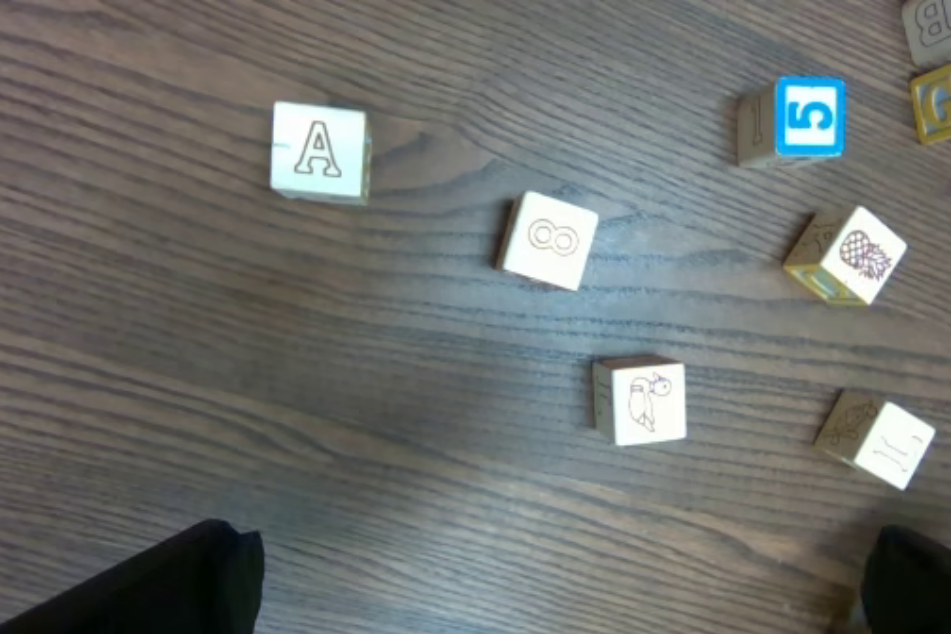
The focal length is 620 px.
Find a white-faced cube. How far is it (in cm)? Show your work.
Position in the image: (872, 434)
Opposite edges: (860, 468), (891, 403)
Span in pixels = sqrt((891 - 860)^2 + (468 - 403)^2) = 72 px
Actual span ≈ 3.1 cm
Depth = focal length * actual span / span in pixels = 620 * 3.1 / 72 = 26.7 cm
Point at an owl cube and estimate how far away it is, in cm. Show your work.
Position in the image: (848, 253)
Opposite edges: (820, 295), (873, 215)
Span in pixels = sqrt((873 - 820)^2 + (295 - 215)^2) = 96 px
Actual span ≈ 3.9 cm
Depth = focal length * actual span / span in pixels = 620 * 3.9 / 96 = 25.2 cm
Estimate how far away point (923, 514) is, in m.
0.30
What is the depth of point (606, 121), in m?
0.26
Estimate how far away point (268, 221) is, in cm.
23.6
